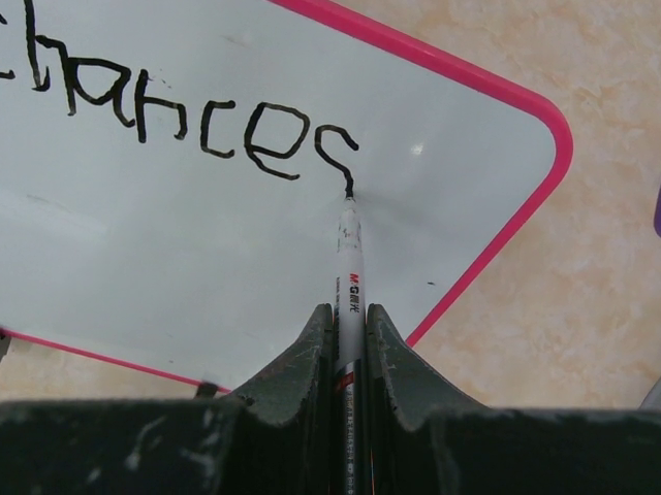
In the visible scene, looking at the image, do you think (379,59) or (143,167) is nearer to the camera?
(379,59)

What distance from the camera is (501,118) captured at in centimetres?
14.8

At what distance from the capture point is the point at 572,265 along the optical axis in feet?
1.285

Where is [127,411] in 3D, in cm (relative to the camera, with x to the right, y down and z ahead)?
(-1.5, 1.2, 3.3)

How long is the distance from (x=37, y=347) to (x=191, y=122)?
270 mm

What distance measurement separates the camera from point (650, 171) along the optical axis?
394 mm

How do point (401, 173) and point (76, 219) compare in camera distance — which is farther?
point (76, 219)

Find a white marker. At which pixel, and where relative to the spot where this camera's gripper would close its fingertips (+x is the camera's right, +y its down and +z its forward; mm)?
(349, 259), offset (-1, -18, 0)

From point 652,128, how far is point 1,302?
535 millimetres

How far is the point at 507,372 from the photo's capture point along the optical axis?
15.37 inches

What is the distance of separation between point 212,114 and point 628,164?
1.286ft

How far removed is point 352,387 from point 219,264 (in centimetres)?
14.4

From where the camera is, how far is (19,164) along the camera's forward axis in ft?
0.661

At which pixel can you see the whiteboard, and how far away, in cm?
(187, 237), 21.7 cm

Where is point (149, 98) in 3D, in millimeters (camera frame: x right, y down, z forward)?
(-65, -54, 166)

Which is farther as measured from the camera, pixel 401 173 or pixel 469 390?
pixel 469 390

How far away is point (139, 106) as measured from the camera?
169mm

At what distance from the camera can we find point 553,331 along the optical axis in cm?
39.3

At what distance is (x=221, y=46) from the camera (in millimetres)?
148
